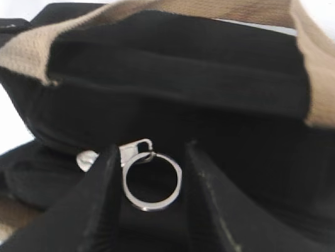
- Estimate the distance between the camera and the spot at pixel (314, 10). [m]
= 0.253
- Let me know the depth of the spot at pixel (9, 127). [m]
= 0.345
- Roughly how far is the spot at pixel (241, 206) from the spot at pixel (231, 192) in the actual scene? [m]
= 0.007
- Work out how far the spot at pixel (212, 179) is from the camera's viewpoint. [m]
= 0.093
